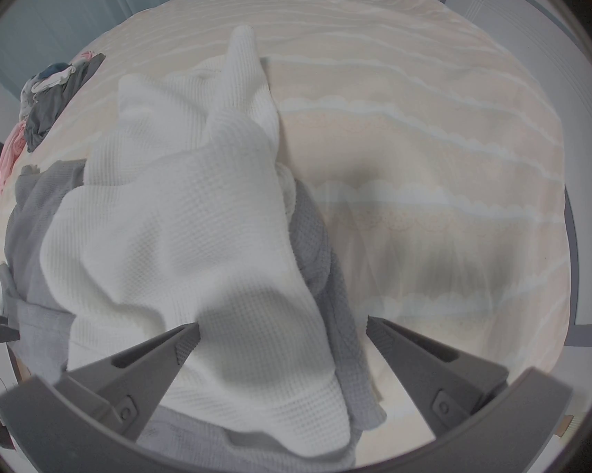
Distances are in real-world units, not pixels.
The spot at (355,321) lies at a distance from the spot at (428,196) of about 0.102 m.
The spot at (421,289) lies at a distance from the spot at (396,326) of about 0.050 m.
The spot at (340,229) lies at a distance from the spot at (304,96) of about 0.115 m.
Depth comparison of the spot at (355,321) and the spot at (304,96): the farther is the spot at (304,96).
